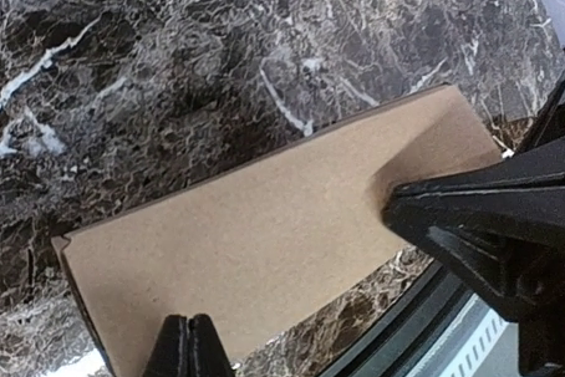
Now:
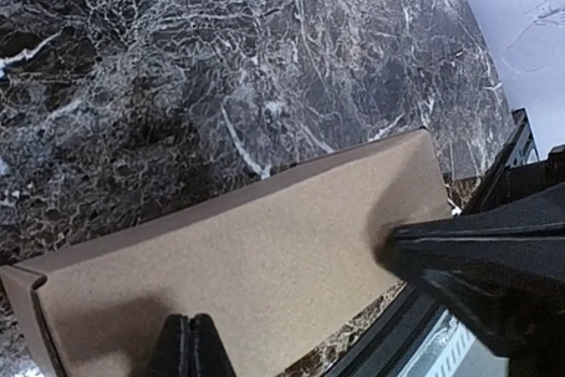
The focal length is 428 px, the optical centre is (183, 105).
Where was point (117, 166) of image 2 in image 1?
[165, 134]
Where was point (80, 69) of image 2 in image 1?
[121, 49]
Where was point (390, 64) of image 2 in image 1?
[428, 9]
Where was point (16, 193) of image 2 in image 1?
[74, 168]
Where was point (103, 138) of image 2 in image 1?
[150, 110]
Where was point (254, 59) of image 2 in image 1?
[288, 19]
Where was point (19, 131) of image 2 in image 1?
[71, 112]
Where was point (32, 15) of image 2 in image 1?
[72, 6]
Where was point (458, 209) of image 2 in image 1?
[510, 151]
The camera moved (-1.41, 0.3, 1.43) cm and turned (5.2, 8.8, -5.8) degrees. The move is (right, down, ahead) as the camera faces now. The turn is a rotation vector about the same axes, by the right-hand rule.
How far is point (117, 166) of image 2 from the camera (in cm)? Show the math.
In image 1: (165, 134)
Lens distortion: small
Corrected for the turn = (165, 134) rotated by (-5.2, -8.8, 5.8) degrees = (93, 169)
Disparity in x = 93 - 117 = -24 px
Pixels from centre = 93 - 183 = -90 px
Depth = (focal length · move right - pixels from centre · move ahead) / disparity = (428 · (-1.41) - (-90) · 1.43) / (-24) = (-603.48 - (-128.7)) / (-24) = -474.78 / (-24) = 19.8 cm
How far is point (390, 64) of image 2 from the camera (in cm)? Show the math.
In image 1: (428, 9)
Lens distortion: too large to triangulate
Estimated depth ≈ 33.8 cm
